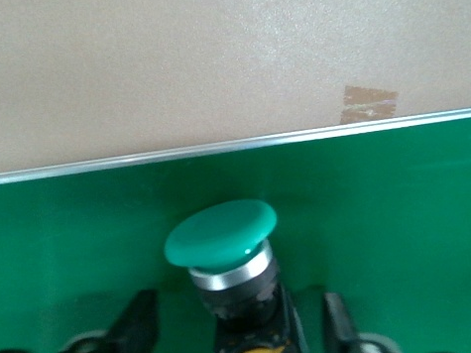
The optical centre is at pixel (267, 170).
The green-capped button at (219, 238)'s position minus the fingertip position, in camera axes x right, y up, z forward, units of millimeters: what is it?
(-6, 36, -30)
